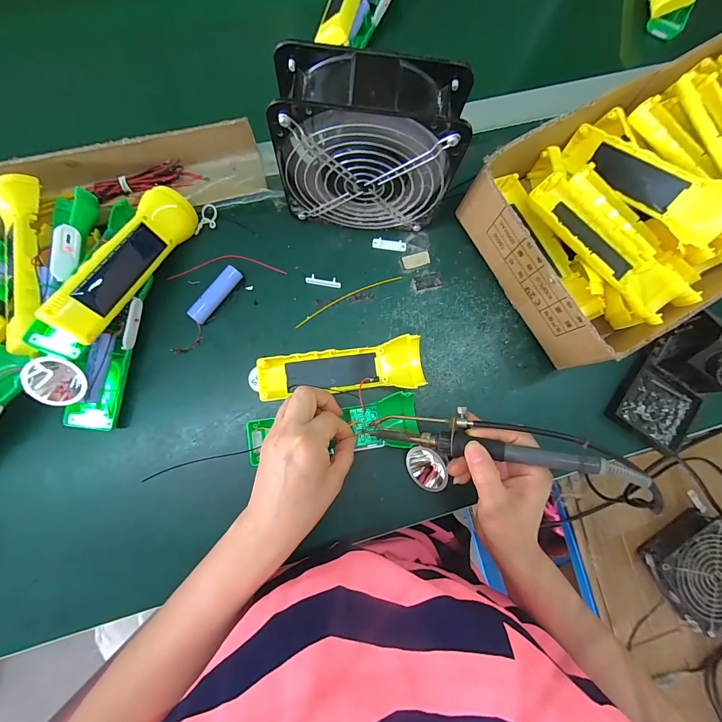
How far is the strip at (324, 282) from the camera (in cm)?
37.5
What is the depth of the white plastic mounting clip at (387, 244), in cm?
38.5
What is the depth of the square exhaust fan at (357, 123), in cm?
31.8
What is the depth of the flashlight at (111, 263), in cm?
31.6
